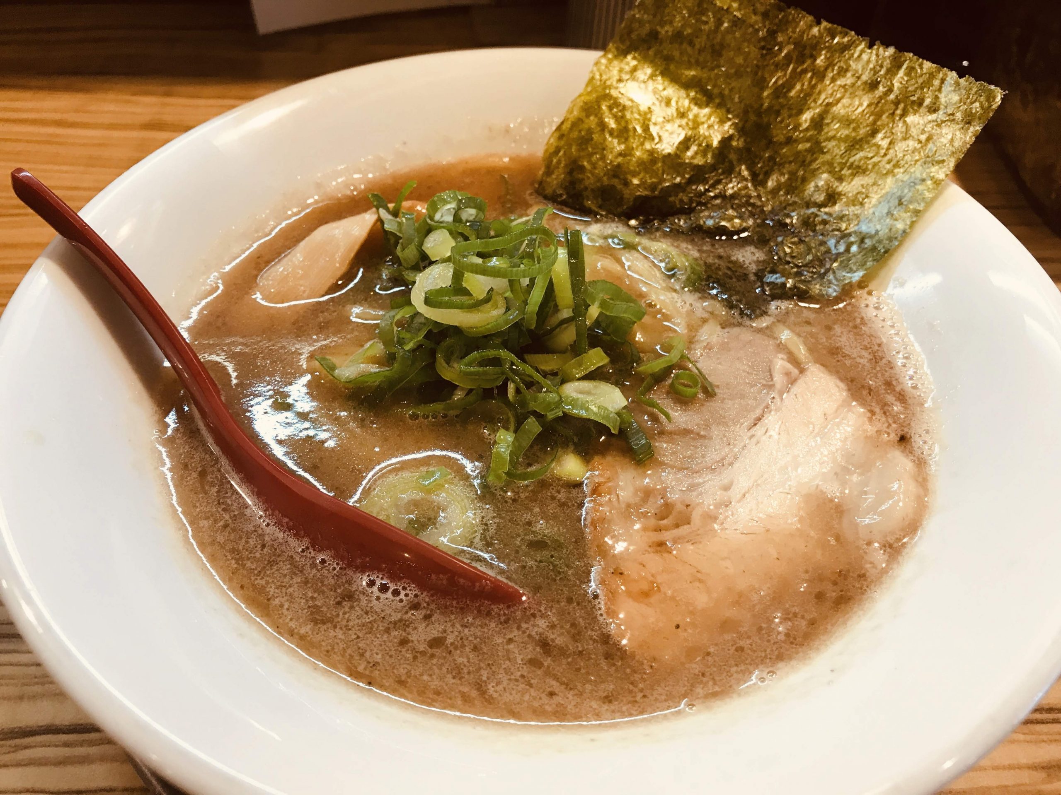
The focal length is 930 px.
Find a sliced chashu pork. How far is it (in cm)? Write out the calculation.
Pixel: (743, 502)
Edges: (609, 617), (861, 407)
Size in pixels = sqrt((861 - 609)^2 + (617 - 407)^2) = 328 px
Real size ≈ 7.3 cm
Depth = focal length * real size / size in pixels = 930 * 7.3 / 328 = 20.7 cm
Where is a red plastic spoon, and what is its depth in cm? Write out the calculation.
Pixel: (248, 457)
Edges: (10, 181), (520, 601)
Size in pixels = sqrt((520 - 10)^2 + (601 - 181)^2) = 661 px
Real size ≈ 14.2 cm
Depth = focal length * real size / size in pixels = 930 * 14.2 / 661 = 20.0 cm
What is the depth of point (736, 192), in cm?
27.4
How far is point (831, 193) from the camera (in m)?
0.256
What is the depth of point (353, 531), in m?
0.192
